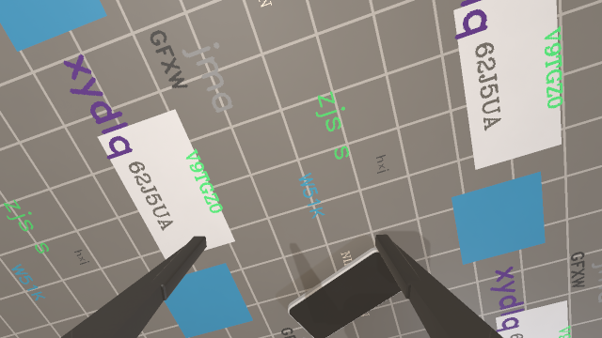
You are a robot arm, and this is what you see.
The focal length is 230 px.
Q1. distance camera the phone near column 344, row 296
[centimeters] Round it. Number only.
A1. 28

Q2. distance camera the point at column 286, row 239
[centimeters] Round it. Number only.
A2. 27

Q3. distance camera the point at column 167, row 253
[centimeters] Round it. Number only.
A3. 27

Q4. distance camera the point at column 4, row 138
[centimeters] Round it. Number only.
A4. 24

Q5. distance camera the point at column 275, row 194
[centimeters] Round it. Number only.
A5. 26

